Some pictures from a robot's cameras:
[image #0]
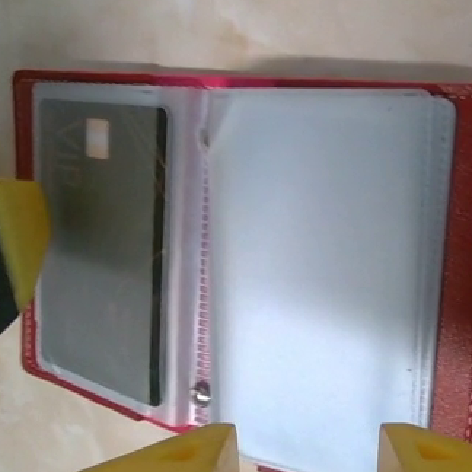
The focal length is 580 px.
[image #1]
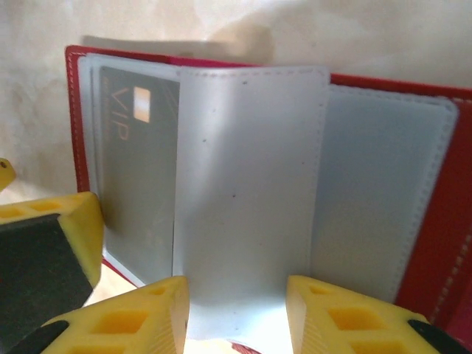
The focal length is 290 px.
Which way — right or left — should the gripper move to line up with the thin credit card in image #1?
left
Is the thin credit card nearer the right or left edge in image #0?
left
